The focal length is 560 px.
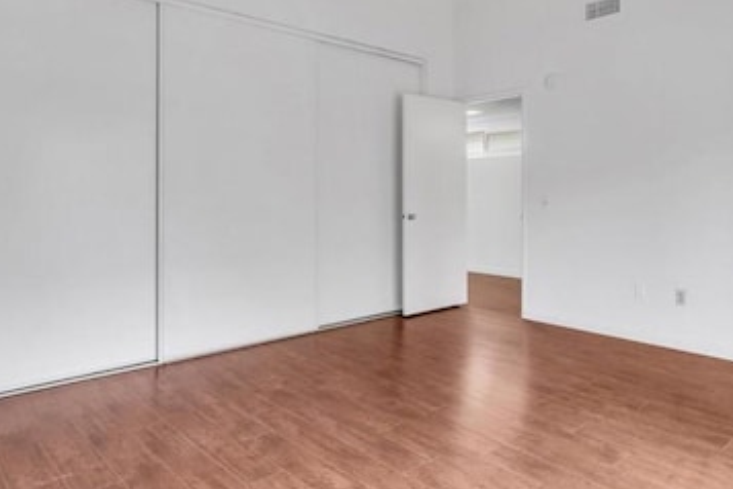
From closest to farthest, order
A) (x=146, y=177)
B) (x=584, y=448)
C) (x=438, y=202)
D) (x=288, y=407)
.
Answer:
(x=584, y=448)
(x=288, y=407)
(x=146, y=177)
(x=438, y=202)

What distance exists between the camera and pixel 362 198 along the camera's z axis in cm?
504

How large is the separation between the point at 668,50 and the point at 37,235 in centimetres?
444

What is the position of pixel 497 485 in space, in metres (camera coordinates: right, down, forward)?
(0.55, 0.97, 2.32)

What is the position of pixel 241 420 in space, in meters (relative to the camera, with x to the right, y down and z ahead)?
(-0.63, 0.90, 3.13)

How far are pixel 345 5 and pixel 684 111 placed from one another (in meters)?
2.90

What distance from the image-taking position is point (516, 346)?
168 inches

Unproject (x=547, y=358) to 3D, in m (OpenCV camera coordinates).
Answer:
(1.31, 0.80, 3.94)

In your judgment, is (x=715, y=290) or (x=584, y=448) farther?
(x=715, y=290)

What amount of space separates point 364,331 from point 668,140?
2.89m

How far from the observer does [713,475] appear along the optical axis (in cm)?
228

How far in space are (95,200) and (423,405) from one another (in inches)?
93.9

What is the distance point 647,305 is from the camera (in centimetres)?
419

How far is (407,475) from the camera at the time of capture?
8.05 feet

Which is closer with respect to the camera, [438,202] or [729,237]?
[729,237]

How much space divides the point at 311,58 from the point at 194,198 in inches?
58.5

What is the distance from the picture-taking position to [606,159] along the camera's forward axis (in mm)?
4336

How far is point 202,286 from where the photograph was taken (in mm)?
4189

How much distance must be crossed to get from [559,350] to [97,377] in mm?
3123

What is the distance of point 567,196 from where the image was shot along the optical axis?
4626 millimetres

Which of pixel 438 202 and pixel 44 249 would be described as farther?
pixel 438 202

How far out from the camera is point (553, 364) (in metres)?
3.80

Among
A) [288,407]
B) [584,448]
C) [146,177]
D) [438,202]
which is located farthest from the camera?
[438,202]
